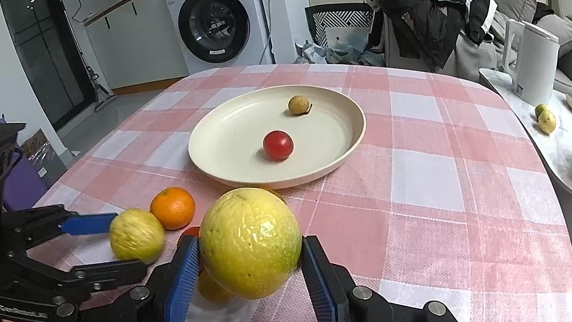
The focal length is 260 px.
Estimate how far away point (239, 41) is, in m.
1.336
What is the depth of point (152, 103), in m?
0.502
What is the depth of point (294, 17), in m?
1.290
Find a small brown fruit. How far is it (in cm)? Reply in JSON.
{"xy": [298, 106], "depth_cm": 31.4}
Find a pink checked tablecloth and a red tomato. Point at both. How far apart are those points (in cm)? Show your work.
Pink checked tablecloth: at (430, 183), depth ~ 20.2 cm
Red tomato: at (277, 145), depth ~ 25.2 cm
Offset across the image ~ 14.4 cm
Depth offset = 25.2 - 20.2 = 5.0 cm
Straight-line distance = sqrt(offset across the image**2 + depth offset**2) = sqrt(14.4**2 + 5.0**2) = 15.2 cm
